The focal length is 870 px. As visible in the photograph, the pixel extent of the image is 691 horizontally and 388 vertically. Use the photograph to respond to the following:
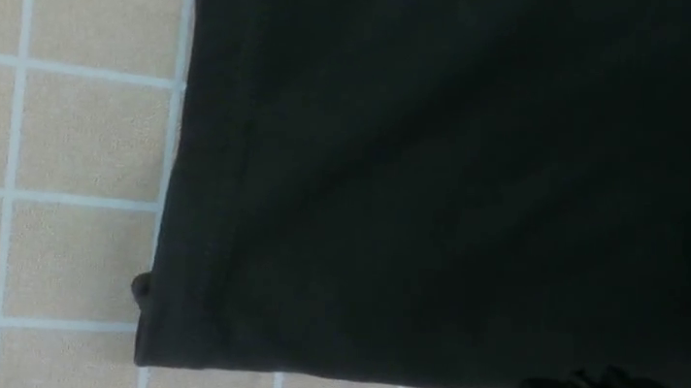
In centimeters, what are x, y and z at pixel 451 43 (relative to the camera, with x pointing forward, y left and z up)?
(30.4, -3.5, 5.1)

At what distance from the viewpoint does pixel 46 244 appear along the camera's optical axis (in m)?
0.26

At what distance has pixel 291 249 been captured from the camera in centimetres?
28.8

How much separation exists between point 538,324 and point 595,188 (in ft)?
0.17

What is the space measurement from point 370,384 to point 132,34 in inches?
5.74

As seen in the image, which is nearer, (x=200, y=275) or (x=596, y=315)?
(x=200, y=275)

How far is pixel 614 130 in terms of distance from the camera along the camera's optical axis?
331 millimetres

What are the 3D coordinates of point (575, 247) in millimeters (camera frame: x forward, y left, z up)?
(327, -82, -20)

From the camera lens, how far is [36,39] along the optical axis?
0.831 feet

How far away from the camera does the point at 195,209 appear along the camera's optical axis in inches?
10.78

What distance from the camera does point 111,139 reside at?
265 millimetres

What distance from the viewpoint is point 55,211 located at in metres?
0.26

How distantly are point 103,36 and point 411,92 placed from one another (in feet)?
0.34

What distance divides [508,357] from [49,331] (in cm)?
16.3

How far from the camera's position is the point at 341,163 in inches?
11.44

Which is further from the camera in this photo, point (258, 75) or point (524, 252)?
point (524, 252)

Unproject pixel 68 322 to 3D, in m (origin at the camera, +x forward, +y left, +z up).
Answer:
(0.266, 0.086, -0.040)

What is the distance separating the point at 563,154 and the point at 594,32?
0.04 metres

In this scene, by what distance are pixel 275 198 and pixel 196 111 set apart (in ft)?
0.13

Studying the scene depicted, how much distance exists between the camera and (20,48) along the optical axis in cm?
25.2

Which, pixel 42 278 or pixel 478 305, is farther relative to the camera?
pixel 478 305
